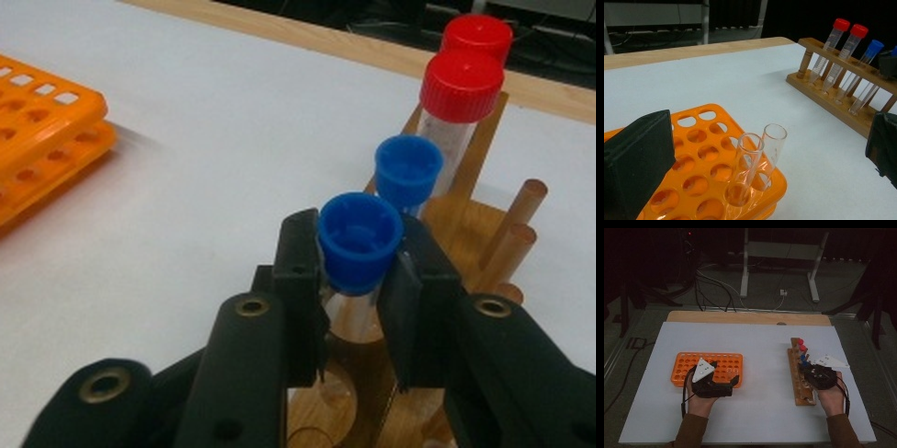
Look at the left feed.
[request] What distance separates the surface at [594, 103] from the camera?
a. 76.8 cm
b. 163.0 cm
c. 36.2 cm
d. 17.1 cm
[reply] c
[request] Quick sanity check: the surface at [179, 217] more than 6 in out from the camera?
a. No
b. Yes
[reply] b
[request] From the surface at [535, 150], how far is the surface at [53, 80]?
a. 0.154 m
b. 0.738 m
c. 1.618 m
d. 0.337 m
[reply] d
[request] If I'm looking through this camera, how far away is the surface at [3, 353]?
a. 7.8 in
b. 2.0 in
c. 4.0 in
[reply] a
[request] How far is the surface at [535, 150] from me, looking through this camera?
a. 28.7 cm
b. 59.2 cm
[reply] a
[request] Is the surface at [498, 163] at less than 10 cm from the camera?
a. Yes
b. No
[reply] b
